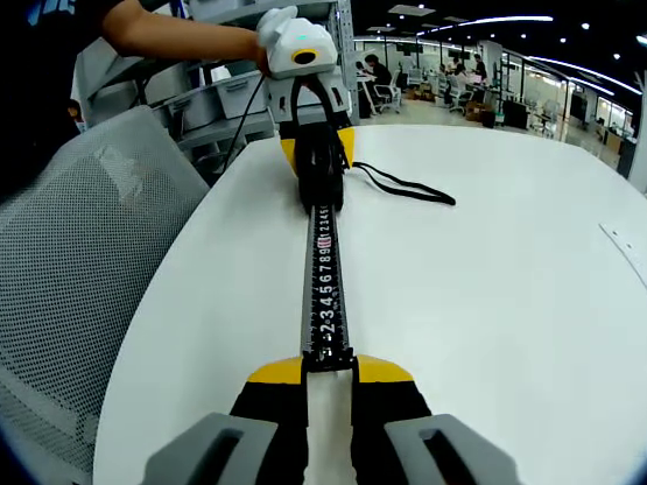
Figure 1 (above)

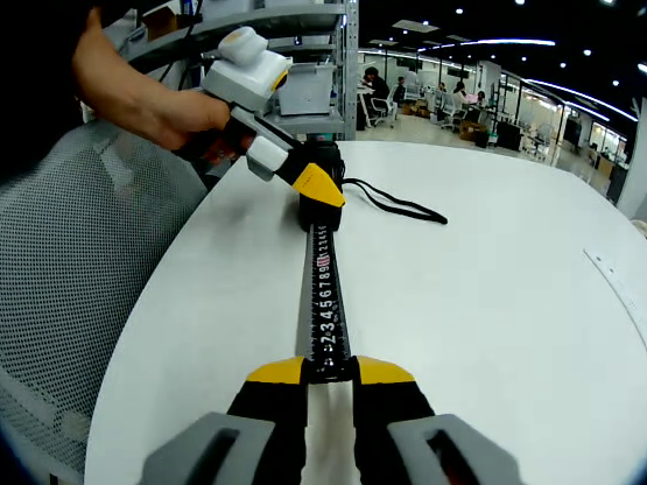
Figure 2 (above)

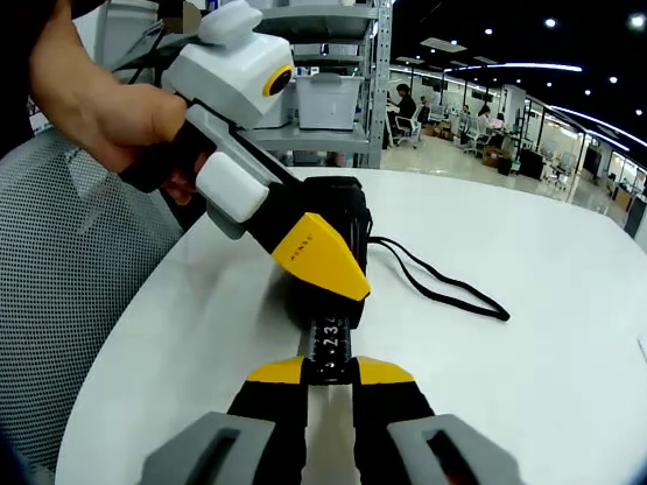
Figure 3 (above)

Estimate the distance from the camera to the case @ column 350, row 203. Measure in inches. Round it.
5 inches

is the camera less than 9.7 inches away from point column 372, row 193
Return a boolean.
false

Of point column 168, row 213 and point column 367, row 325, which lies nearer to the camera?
point column 367, row 325

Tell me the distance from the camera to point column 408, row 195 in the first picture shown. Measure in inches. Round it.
11 inches

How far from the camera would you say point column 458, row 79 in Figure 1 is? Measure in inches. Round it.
138 inches

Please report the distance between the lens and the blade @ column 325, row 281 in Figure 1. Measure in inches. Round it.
7 inches

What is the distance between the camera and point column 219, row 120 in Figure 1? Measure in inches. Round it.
47 inches

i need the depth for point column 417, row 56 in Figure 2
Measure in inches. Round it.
180 inches

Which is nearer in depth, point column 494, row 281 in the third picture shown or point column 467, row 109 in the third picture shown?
point column 494, row 281 in the third picture shown

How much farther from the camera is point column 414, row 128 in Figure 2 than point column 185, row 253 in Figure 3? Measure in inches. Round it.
152 inches

